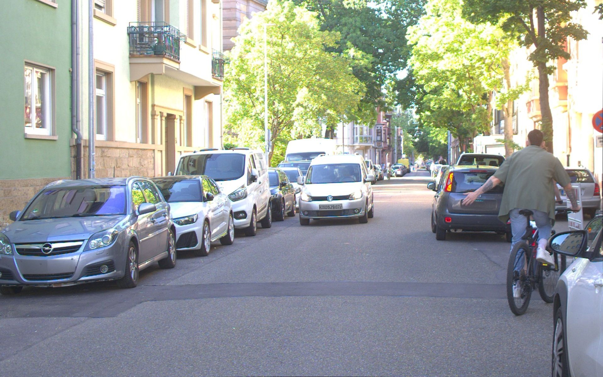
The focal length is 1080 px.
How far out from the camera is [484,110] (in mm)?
64934

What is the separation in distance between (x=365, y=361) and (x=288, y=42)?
55.1 meters

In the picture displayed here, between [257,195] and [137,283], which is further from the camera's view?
[257,195]

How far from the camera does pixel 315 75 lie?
6060 cm

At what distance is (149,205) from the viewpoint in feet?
47.5

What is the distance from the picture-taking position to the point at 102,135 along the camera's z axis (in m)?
26.3

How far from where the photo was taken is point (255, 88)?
6249 centimetres

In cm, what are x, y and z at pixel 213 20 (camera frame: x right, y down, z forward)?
(-294, -555, 3660)

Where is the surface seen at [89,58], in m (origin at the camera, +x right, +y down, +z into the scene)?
(-5.07, -3.04, 26.04)

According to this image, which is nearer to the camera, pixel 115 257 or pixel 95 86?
pixel 115 257

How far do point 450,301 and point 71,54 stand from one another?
50.7ft

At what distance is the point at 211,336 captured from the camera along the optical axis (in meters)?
9.58

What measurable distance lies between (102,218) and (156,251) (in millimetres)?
1219

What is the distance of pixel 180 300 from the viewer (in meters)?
12.4

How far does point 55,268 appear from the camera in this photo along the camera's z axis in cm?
1298

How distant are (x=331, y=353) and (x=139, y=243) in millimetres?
5596

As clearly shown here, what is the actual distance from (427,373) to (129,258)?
20.2 ft

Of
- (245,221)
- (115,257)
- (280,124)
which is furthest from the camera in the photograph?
(280,124)

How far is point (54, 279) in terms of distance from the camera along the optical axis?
13033 millimetres

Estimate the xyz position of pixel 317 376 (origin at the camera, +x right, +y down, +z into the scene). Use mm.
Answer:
(132, 1369, 7743)

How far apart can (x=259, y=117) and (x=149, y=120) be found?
109 feet

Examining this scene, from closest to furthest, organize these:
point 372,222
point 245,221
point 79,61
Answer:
point 245,221 < point 79,61 < point 372,222

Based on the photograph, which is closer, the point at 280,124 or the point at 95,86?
the point at 95,86
